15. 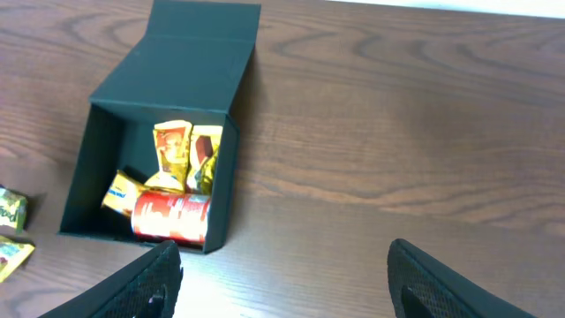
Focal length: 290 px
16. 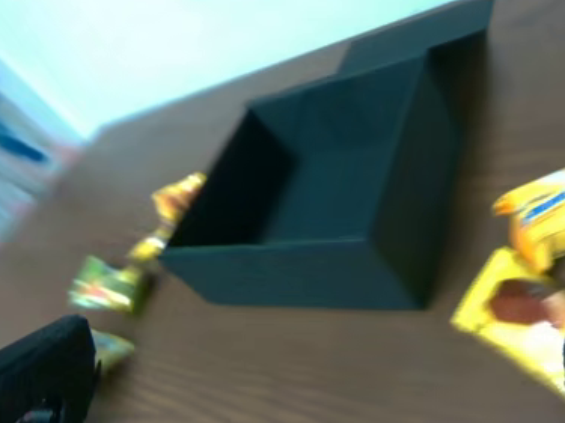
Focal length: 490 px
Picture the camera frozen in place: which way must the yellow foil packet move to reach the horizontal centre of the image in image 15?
right
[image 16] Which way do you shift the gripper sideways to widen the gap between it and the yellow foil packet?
left
